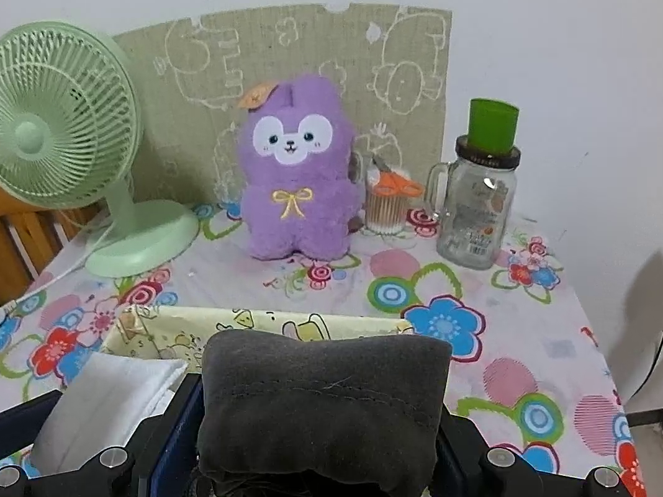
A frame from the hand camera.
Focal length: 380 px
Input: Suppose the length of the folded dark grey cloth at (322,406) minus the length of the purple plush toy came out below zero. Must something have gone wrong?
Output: no
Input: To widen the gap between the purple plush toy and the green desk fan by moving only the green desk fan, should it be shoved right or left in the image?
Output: left
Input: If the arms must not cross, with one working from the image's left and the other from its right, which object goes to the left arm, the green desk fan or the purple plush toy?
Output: the green desk fan
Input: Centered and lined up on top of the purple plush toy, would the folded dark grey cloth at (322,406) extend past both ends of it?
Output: no
